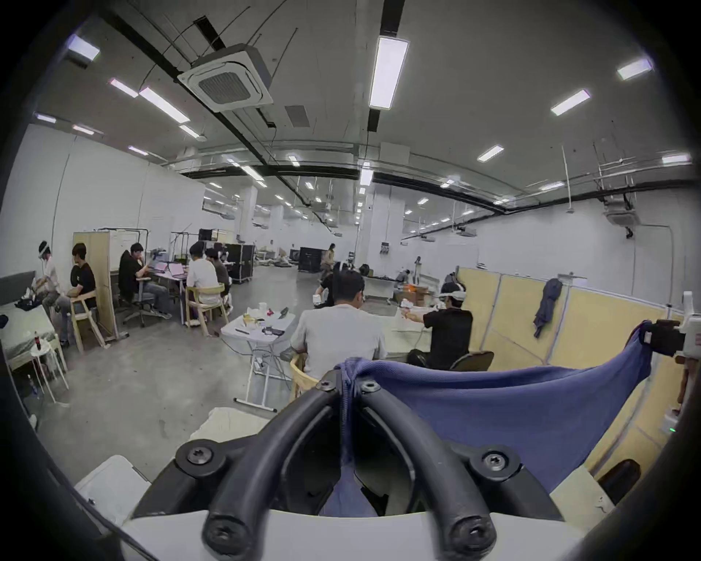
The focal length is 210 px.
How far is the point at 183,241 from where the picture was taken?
13.214 feet

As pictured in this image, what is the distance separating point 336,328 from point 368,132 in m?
6.51

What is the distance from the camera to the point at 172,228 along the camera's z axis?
3723 millimetres

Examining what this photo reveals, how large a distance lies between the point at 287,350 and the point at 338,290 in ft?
3.02

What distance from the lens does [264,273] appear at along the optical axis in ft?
22.36

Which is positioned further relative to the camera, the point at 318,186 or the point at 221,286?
the point at 318,186

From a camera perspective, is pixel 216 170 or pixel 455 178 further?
pixel 455 178

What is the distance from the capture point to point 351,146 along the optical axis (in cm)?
564.2

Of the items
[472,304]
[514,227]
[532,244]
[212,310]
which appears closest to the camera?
[472,304]

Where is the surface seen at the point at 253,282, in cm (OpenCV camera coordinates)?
(-323.6, 1.9, 641.7)

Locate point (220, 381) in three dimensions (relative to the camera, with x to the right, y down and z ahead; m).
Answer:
(-1.269, 0.977, 1.621)

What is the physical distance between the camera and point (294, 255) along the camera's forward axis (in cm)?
695.1

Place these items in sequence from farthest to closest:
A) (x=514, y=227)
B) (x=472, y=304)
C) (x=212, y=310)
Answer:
(x=514, y=227) → (x=212, y=310) → (x=472, y=304)

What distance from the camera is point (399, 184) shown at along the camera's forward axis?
5562mm

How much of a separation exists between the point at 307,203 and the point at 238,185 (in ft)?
8.80

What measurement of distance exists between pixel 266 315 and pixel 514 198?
27.513 feet

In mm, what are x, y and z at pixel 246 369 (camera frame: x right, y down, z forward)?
(-1117, 951, 1932)

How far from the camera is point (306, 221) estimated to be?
22.508ft

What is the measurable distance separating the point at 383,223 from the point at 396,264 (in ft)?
4.38

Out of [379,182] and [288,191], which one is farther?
[288,191]

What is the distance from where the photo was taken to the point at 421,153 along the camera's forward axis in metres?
5.96

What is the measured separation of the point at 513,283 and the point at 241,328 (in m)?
2.60

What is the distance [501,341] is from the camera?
5.909ft
